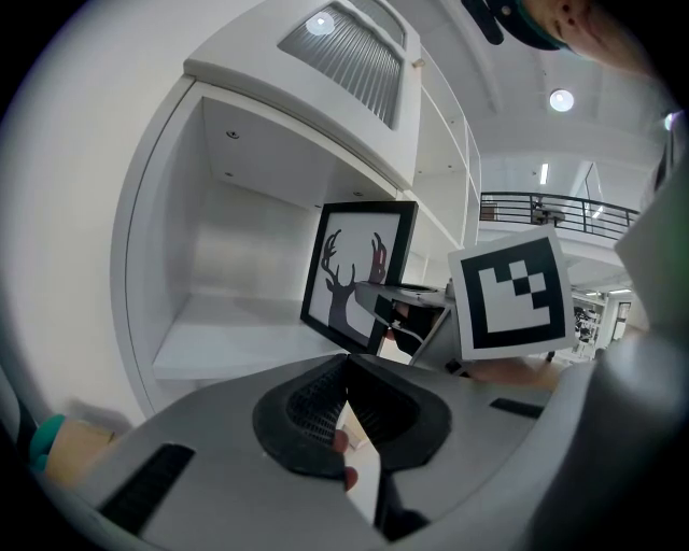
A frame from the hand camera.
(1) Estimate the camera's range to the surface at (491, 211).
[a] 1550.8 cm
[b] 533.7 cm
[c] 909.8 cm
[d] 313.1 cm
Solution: [d]
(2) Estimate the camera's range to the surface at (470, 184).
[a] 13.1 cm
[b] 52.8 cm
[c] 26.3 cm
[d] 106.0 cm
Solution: [b]
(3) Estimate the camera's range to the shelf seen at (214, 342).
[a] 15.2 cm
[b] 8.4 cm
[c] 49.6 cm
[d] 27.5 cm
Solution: [a]
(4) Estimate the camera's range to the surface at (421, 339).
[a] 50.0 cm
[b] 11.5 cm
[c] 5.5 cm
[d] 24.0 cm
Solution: [b]
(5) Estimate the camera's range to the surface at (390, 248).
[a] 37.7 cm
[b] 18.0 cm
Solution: [b]
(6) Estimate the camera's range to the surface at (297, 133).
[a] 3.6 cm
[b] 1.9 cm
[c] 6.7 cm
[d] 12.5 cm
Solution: [d]
